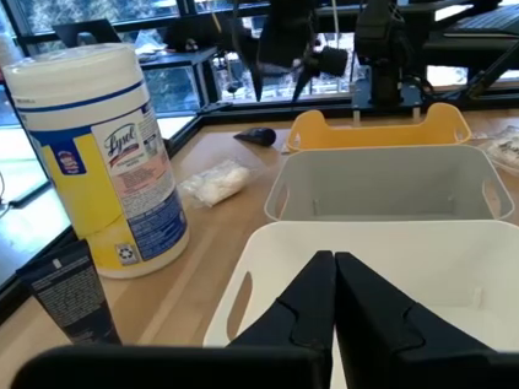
<question>Quick check: fingertips to the white tray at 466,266, along the approach axis, how far, in metres?</question>
<answer>about 0.159 m</answer>
<question>In the direction the gripper is pointing, how far off is the blue label at 158,226, in metres?</question>
<answer>about 0.264 m</answer>
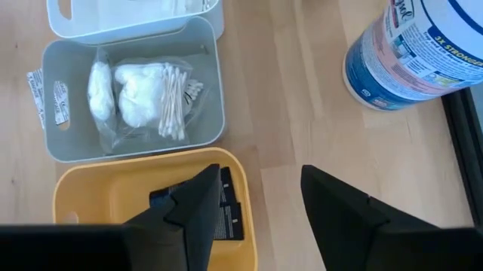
<question>Quick check: fingertips to the orange tray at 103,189, along the approach axis, how far, in metres?</question>
<answer>about 0.174 m</answer>
